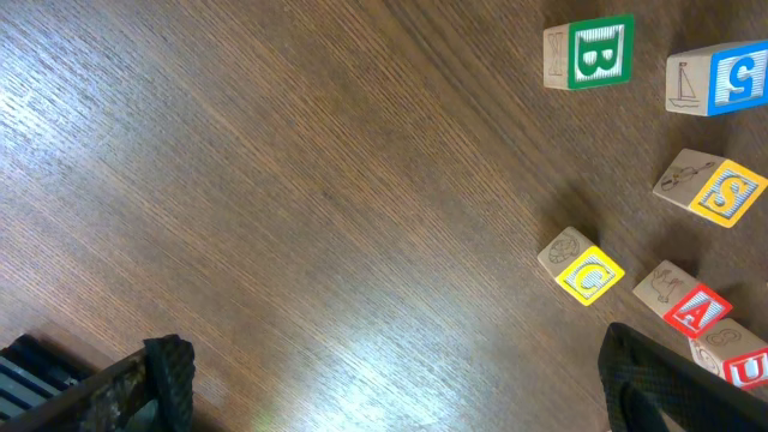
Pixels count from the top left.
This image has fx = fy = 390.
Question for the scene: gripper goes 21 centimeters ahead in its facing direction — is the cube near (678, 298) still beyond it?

no

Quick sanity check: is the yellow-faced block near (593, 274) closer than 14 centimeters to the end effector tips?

no

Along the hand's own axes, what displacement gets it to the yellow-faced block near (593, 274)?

The gripper should go 12.1 centimeters right, 5.6 centimeters down and 11.6 centimeters forward.

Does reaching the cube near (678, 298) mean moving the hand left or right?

Hmm, right.

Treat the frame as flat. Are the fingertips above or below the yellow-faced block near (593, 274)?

The fingertips appear below the yellow-faced block near (593, 274) in the frame.

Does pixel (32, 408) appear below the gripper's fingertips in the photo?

Yes.

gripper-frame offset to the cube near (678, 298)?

Measured from the fingertips in the gripper's own frame, the cube near (678, 298) lies 17.6 centimeters right, 7.3 centimeters down and 11.5 centimeters forward.

